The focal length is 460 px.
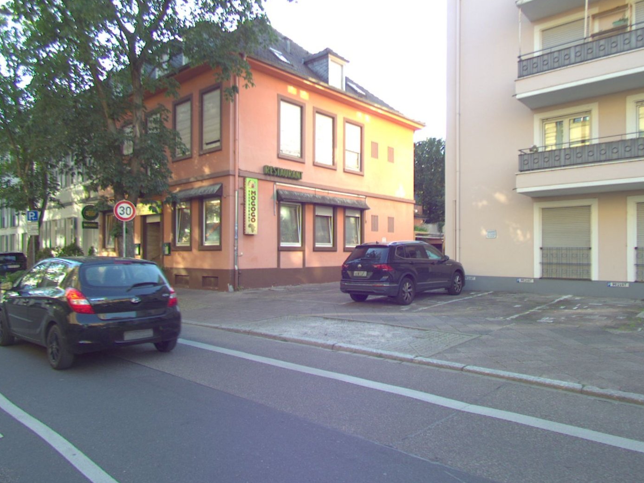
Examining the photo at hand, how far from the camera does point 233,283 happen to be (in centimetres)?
1658

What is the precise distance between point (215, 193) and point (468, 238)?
895cm

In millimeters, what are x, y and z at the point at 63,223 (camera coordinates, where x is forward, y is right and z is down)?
(27521, -15016, -1042)

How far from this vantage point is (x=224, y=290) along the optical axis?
16.6 meters

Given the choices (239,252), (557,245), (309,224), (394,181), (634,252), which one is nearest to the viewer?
(634,252)

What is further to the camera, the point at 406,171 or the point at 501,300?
the point at 406,171

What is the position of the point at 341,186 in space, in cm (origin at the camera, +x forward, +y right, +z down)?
(2114, 89, -246)

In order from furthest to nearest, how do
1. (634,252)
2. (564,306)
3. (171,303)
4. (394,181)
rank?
(394,181)
(634,252)
(564,306)
(171,303)

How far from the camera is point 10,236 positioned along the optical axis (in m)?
35.1

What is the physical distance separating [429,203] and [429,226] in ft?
6.78

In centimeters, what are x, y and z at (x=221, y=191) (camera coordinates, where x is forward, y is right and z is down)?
(1680, -359, -176)

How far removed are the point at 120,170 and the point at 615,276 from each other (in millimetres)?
14523

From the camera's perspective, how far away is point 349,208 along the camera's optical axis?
21.3 metres

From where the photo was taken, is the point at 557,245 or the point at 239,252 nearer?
the point at 557,245

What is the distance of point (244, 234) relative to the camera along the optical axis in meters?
16.9

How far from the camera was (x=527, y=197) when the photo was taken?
46.2 feet

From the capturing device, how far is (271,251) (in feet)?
59.1

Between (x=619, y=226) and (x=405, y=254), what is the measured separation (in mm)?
5947

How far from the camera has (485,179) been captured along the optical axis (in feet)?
49.3

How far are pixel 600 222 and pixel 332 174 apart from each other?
11.1 meters

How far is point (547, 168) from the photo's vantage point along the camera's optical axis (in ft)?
41.1

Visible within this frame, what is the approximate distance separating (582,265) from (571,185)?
2.45 m

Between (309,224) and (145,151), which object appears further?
(309,224)
